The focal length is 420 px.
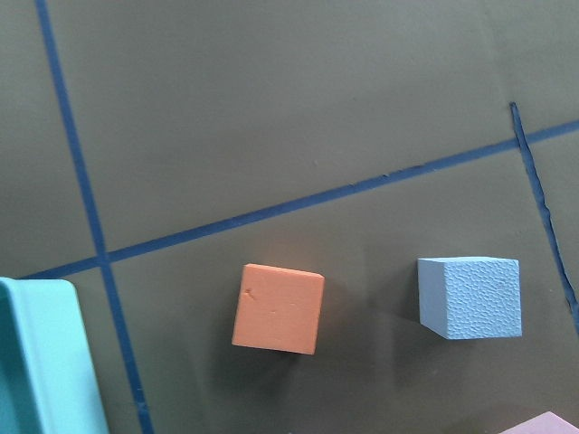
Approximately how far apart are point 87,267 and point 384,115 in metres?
0.301

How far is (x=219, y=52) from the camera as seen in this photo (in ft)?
1.269

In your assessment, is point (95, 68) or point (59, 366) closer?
point (59, 366)

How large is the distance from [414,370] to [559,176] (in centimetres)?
22.5

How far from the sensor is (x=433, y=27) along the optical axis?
39.6cm

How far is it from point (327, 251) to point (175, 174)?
15.3 centimetres

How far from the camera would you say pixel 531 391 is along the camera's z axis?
1.245 ft

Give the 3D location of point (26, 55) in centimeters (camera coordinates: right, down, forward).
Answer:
(-23.9, -14.9, 38.0)

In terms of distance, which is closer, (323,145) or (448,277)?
(448,277)

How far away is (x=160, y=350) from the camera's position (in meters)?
0.371

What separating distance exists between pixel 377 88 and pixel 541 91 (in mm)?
156

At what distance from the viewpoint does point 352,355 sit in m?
0.376

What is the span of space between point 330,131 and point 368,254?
0.118 m

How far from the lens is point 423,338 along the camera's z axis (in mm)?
379

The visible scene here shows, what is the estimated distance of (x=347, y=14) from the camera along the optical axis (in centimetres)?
39.4

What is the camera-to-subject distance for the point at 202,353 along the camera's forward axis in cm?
37.2

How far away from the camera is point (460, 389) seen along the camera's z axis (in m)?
0.377

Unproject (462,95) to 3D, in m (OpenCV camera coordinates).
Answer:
(0.161, -0.116, 0.393)

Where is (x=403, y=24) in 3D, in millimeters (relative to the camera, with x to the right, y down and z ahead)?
(107, -183, 395)

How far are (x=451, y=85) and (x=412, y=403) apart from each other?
11.56 inches

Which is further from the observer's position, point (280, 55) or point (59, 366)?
point (280, 55)
